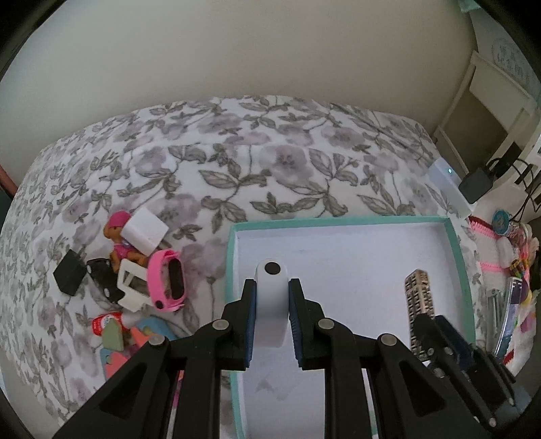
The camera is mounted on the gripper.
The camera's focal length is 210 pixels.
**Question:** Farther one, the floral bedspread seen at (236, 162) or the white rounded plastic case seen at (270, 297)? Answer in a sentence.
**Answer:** Of the floral bedspread seen at (236, 162) and the white rounded plastic case seen at (270, 297), the camera is farther from the floral bedspread.

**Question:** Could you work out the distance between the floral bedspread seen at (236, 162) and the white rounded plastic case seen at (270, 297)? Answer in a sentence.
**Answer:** distance from the floral bedspread seen at (236, 162) to the white rounded plastic case seen at (270, 297) is roughly 21.3 cm

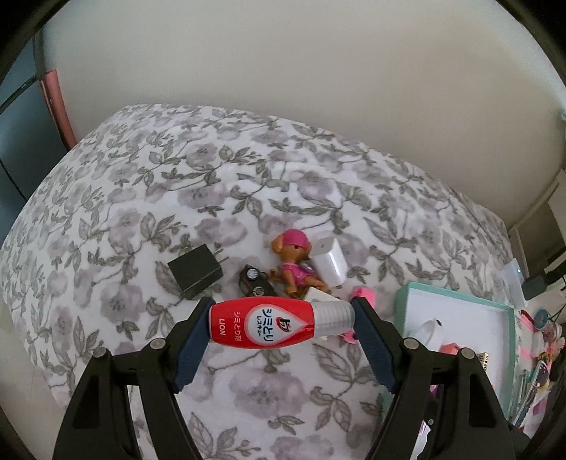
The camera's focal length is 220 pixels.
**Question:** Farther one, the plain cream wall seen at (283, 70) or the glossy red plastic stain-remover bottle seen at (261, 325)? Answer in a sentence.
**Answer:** Of the plain cream wall seen at (283, 70) and the glossy red plastic stain-remover bottle seen at (261, 325), the camera is farther from the plain cream wall.

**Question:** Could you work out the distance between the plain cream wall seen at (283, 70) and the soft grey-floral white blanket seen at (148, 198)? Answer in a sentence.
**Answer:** distance from the plain cream wall seen at (283, 70) to the soft grey-floral white blanket seen at (148, 198) is roughly 38.8 cm

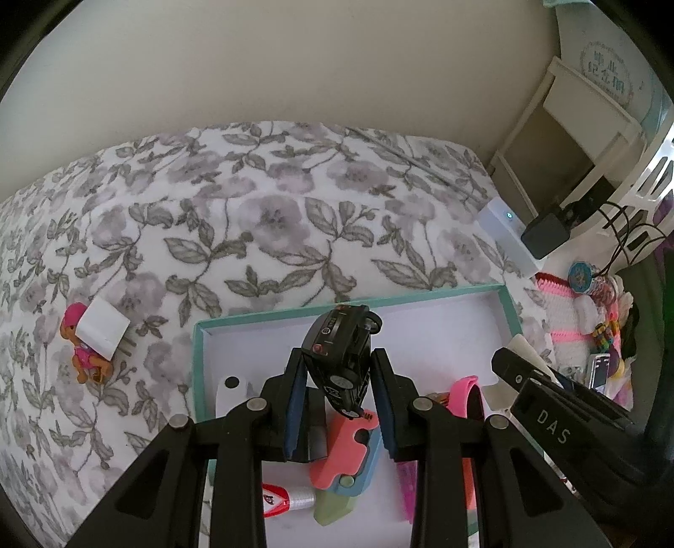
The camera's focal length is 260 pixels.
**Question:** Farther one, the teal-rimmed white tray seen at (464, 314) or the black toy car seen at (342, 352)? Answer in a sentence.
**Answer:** Of the teal-rimmed white tray seen at (464, 314) and the black toy car seen at (342, 352), the camera is farther from the teal-rimmed white tray.

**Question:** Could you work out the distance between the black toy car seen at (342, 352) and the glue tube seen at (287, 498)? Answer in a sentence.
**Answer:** distance from the black toy car seen at (342, 352) to the glue tube seen at (287, 498) is roughly 12.5 cm

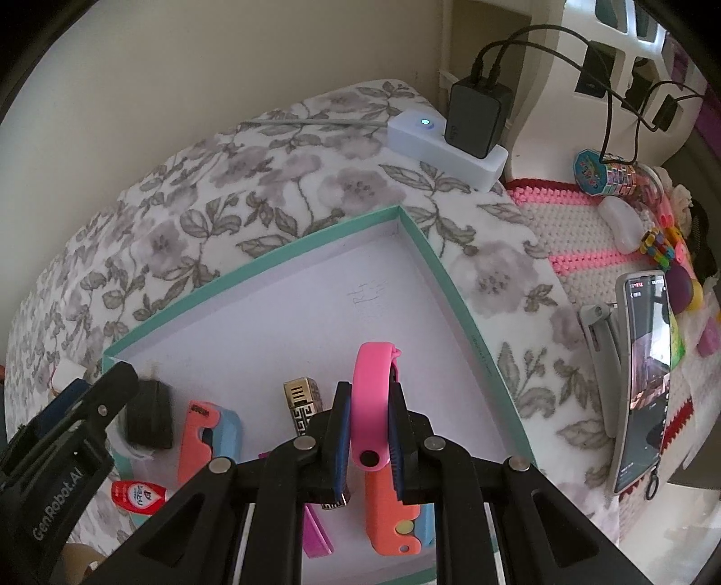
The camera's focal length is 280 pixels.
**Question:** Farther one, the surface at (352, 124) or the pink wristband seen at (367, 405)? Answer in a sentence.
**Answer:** Of the surface at (352, 124) and the pink wristband seen at (367, 405), the camera is farther from the surface at (352, 124).

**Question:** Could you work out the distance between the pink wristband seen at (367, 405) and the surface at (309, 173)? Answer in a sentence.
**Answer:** distance from the pink wristband seen at (367, 405) to the surface at (309, 173) is roughly 22.6 cm

